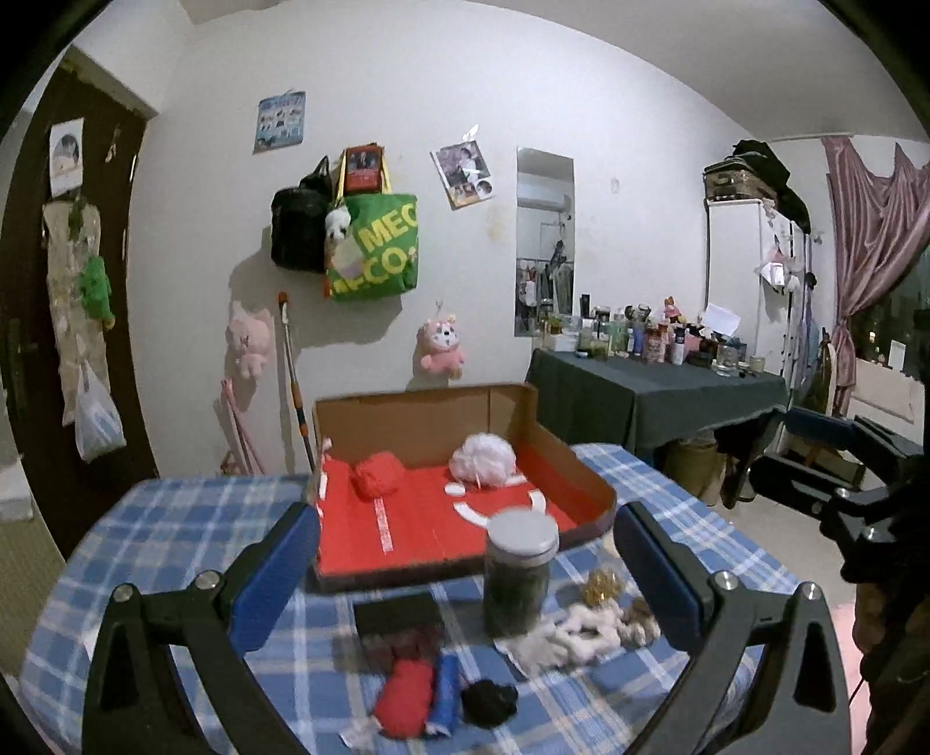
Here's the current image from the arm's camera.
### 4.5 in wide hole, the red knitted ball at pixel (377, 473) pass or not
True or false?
true

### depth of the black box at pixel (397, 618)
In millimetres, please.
About 240 mm from the camera.

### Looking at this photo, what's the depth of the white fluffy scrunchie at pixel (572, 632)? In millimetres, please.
The depth is 264 mm.

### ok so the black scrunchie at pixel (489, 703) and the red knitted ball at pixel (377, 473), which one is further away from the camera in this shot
The more distant is the red knitted ball.

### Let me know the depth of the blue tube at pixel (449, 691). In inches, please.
Roughly 8.0 in from the viewpoint.

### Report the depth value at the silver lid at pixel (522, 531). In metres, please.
0.261 m, roughly.

